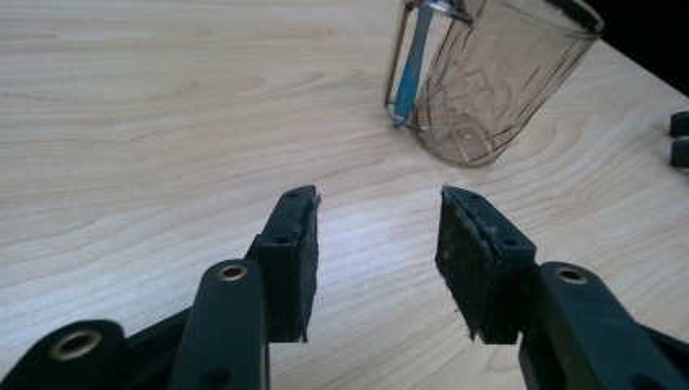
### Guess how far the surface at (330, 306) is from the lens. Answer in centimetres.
15.9 cm

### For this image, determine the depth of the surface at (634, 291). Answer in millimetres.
210 mm

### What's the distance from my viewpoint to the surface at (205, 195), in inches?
7.1 in

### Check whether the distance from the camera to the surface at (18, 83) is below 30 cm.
yes

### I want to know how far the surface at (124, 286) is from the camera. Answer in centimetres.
14.3 cm

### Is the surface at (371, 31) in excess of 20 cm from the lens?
yes

